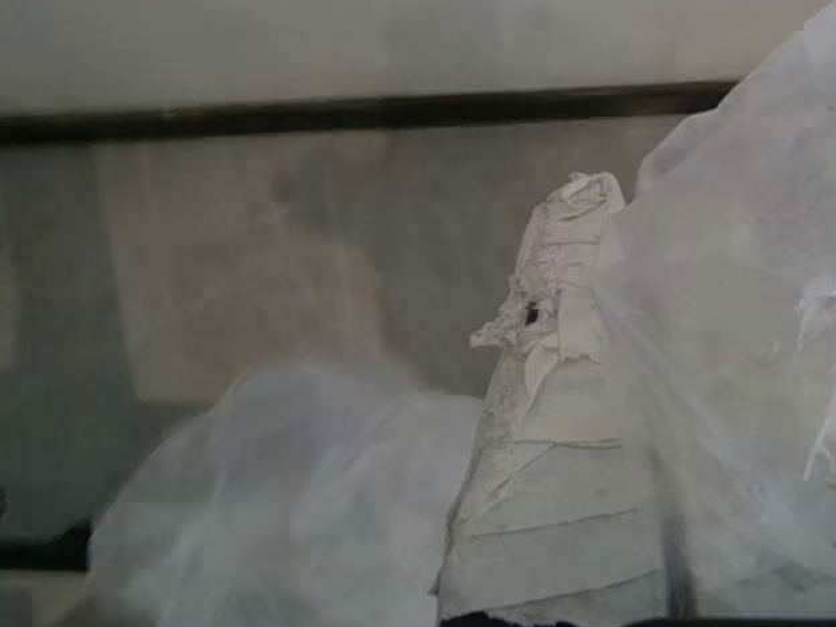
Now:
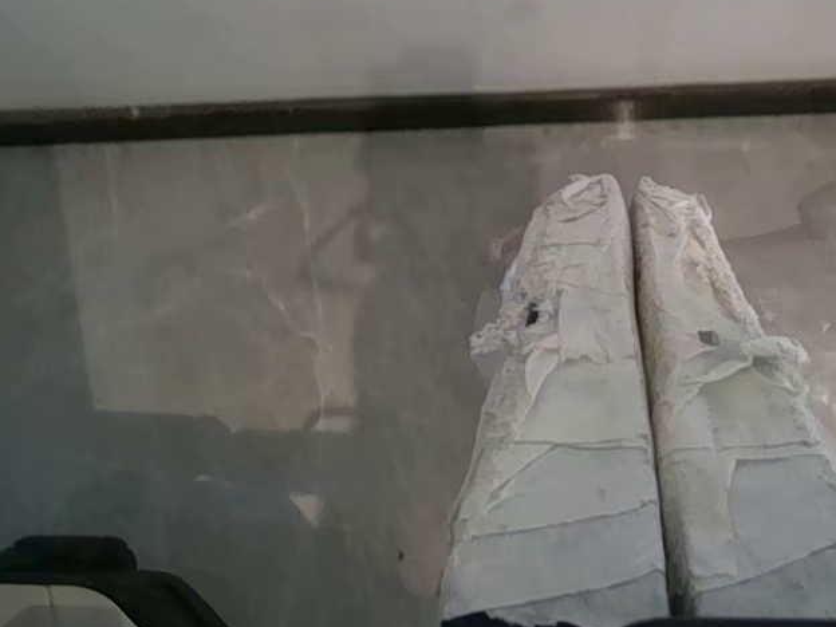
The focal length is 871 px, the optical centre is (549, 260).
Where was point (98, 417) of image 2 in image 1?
[139, 406]
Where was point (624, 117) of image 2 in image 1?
[643, 112]
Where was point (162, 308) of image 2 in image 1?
[198, 302]
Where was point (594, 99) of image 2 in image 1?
[612, 96]
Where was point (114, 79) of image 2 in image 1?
[149, 83]
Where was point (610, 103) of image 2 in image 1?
[627, 100]
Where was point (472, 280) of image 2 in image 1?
[495, 273]
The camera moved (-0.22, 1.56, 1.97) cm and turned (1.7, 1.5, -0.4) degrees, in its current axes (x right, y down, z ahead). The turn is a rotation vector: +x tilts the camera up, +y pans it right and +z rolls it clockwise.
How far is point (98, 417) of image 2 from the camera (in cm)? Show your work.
In image 1: (139, 406)
Lens distortion: small
With the camera's turn undone = (139, 406) rotated by (-1.7, -1.5, 0.4) degrees = (107, 432)
Disparity in y = 432 - 417 = 15 px
Pixels from centre = 432 - 260 = 172 px
Depth = (focal length * move down - pixels from centre * move ahead) / disparity = (871 * 1.56 - 172 * 1.97) / 15 = (1358.76 - 338.84) / 15 = 1019.92 / 15 = 68.0 cm
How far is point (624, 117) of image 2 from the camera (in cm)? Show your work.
In image 1: (643, 112)
Lens distortion: small
With the camera's turn undone = (643, 112) rotated by (-1.7, -1.5, 0.4) degrees = (621, 139)
Disparity in y = 139 - 117 = 22 px
Pixels from centre = 139 - 260 = -121 px
Depth = (focal length * move down - pixels from centre * move ahead) / disparity = (871 * 1.56 - (-121) * 1.97) / 22 = (1358.76 - (-238.37)) / 22 = 1597.13 / 22 = 72.6 cm
